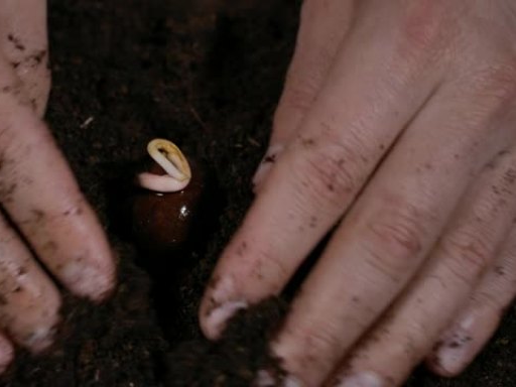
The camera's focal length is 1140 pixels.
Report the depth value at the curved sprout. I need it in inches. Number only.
11.0
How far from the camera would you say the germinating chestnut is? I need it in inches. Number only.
11.1
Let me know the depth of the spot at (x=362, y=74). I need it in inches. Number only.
9.8
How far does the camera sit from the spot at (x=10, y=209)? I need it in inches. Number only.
9.7
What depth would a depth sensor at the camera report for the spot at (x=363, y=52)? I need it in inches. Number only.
9.9
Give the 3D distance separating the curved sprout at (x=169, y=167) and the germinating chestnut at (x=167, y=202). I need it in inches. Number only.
0.4
